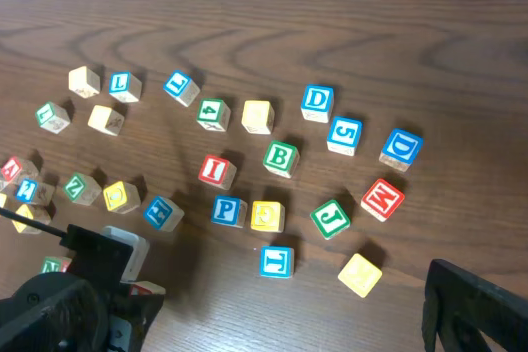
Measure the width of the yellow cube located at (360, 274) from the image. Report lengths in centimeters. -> 3.0
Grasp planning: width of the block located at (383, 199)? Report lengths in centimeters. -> 3.0
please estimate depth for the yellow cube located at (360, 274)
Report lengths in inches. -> 12.0
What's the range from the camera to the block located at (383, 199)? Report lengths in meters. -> 0.315
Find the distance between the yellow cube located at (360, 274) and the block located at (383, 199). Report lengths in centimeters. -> 7.5
